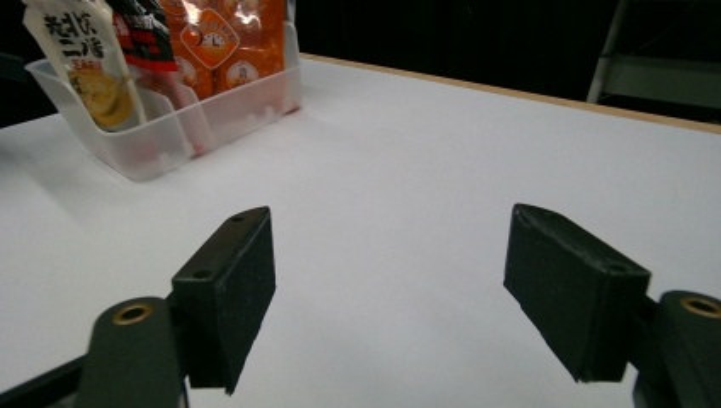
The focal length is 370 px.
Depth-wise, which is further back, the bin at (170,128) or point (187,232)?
The bin at (170,128), it's more distant.
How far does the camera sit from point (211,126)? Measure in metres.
Depth: 0.363 m.
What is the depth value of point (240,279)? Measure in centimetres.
7.6 cm.
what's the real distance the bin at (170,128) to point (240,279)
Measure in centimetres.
I get 30.5 cm.
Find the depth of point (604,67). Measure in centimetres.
I'd estimate 144.2 cm.
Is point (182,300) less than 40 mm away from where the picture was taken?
no
